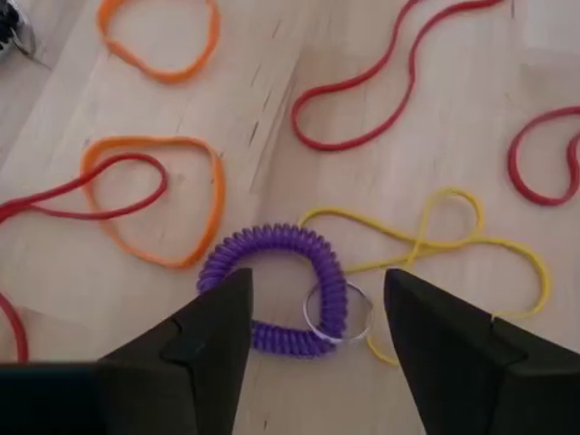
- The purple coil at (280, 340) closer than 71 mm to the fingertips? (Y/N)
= Y
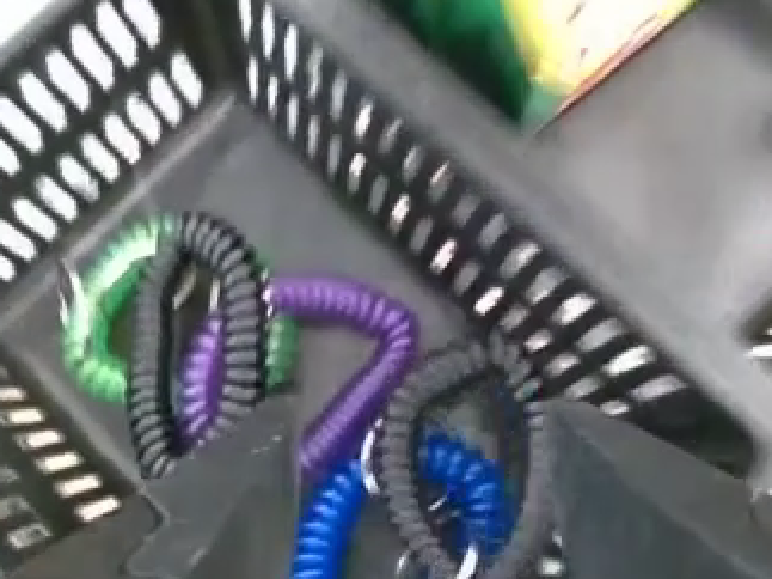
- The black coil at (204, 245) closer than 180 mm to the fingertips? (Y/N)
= Y
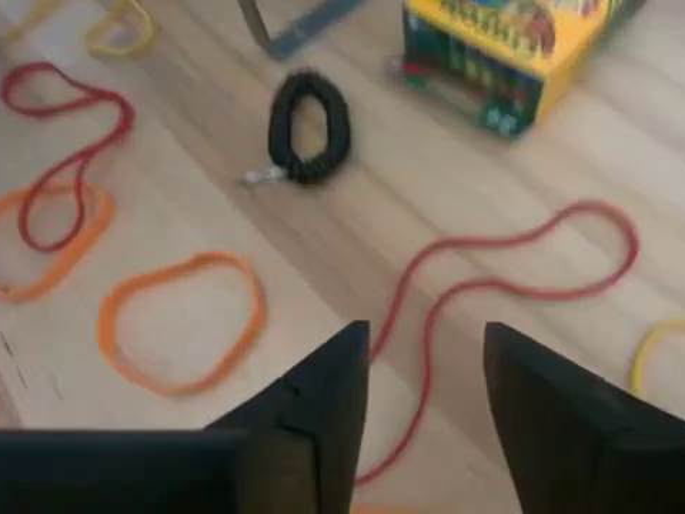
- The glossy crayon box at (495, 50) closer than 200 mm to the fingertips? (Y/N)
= Y
